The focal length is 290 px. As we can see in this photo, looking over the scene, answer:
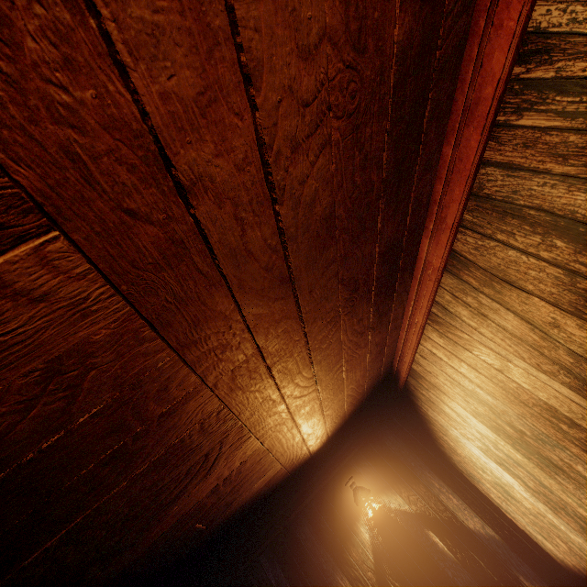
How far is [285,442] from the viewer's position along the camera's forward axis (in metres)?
2.78

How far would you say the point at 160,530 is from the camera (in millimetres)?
2088

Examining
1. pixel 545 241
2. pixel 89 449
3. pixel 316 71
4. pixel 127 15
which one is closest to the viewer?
pixel 127 15

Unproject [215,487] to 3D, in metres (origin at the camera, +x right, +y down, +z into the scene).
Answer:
(-0.61, 1.51, 2.29)

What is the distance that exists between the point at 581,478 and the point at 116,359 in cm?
364

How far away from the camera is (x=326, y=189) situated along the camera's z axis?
1.29 m

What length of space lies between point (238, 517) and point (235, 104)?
147 inches

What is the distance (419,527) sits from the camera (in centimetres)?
399

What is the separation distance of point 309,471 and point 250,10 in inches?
184

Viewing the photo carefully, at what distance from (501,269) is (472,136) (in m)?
0.90

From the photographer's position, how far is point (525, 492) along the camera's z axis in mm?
3285

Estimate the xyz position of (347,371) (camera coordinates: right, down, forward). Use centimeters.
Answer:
(51, 74, 279)

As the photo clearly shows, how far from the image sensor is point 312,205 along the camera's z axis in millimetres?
1286

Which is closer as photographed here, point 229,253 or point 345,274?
point 229,253

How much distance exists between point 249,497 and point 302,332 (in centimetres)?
222

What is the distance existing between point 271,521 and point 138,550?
9.01 ft

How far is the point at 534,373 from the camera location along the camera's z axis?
2244 millimetres

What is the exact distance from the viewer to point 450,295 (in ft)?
8.07

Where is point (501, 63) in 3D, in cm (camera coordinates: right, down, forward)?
(92, -102, 130)

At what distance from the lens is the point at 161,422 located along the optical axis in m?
1.43

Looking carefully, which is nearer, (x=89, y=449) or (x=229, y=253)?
(x=229, y=253)

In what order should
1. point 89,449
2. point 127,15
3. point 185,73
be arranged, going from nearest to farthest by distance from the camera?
point 127,15 → point 185,73 → point 89,449
